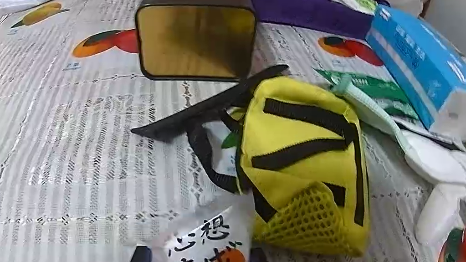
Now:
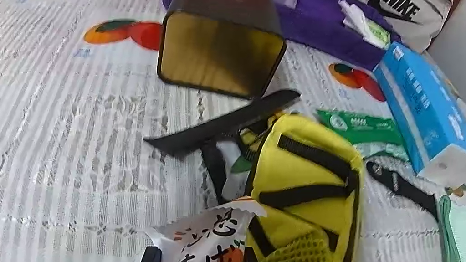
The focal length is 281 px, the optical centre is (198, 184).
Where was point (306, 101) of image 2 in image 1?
[297, 74]
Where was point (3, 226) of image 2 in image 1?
[3, 228]
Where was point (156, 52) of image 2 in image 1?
[138, 52]
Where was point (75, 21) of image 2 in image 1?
[64, 41]
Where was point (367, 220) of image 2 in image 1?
[379, 179]
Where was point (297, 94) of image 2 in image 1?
[284, 67]
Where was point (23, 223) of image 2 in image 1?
[20, 223]
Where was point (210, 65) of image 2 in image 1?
[191, 54]
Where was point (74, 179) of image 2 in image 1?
[65, 176]
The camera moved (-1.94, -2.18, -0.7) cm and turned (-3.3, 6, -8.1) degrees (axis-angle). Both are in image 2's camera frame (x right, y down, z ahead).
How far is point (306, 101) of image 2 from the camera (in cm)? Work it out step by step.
In image 1: (297, 74)
Lens distortion: too large to triangulate
Depth by eye ≈ 22.1 cm
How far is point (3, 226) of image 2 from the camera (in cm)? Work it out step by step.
In image 1: (3, 228)
Lens distortion: too large to triangulate
Depth by eye ≈ 12.4 cm
